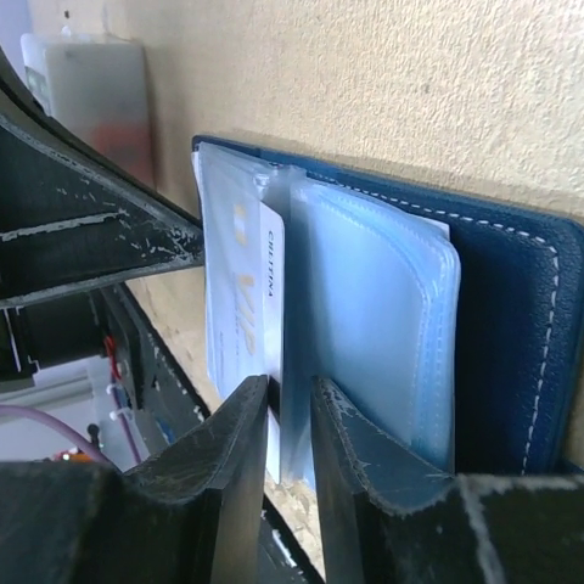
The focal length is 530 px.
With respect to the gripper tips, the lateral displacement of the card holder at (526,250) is 4 centimetres to the right.
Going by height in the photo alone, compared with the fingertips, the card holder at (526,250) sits higher.
